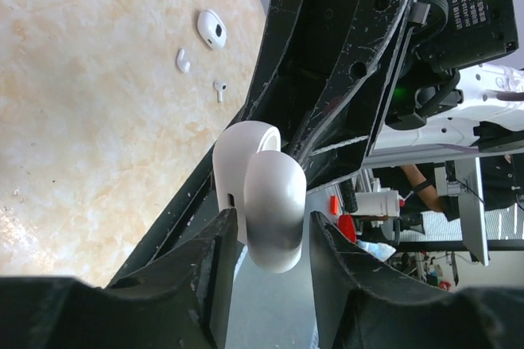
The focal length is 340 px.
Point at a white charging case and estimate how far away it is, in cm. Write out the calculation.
Location: (211, 29)
Endpoints: (201, 13), (223, 46)
Span in the image = √((223 − 201)² + (46 − 13)²) = 40 px
Real span ≈ 5.6 cm
Distance from the camera = focal length × real span / span in the image = 340 × 5.6 / 40 = 47.6 cm
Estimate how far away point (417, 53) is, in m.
0.240
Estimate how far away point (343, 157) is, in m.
0.204
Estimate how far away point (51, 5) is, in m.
0.288
